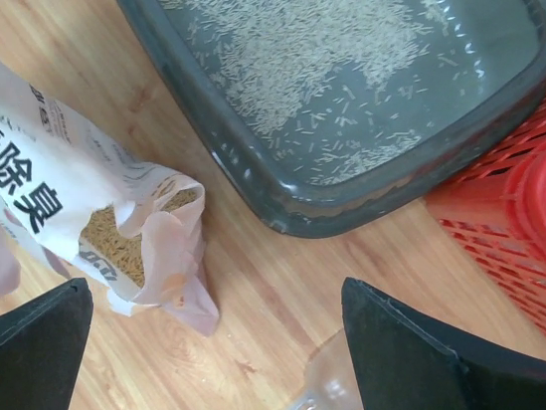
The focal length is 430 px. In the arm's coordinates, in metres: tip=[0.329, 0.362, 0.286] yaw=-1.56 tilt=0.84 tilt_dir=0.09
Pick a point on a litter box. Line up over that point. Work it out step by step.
Litter box: pixel (348, 97)
Spot straight below the gripper: (238, 244)
Error right in the picture ~ 0.101 m
Error up in the picture ~ 0.135 m
Picture right, in the arm's axes = (cos(yaw), sin(yaw)) = (cos(-1.56), sin(-1.56)) = (0.011, -1.000)
Picture up, in the arm's axes = (-sin(yaw), cos(yaw)) = (1.000, 0.011)
Move = error right * picture right + error up * picture up = 0.101 * (0.011, -1.000) + 0.135 * (1.000, 0.011) = (0.136, -0.100) m
New position = tip + move = (0.329, 0.362) + (0.136, -0.100) = (0.465, 0.262) m
Distance to move = sqrt(0.136**2 + (-0.100)**2) = 0.169 m
Already lined up (within 0.02 m)? 0.169 >= 0.02, so no
